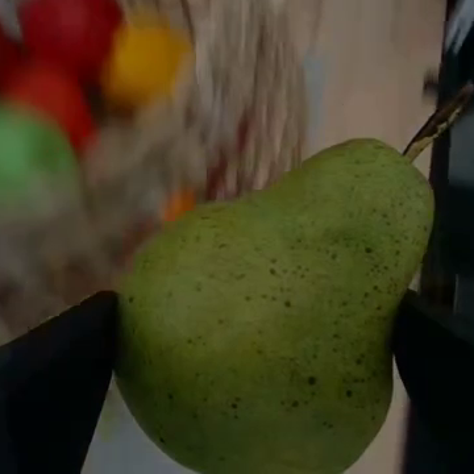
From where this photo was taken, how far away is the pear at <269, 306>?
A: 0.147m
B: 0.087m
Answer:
B
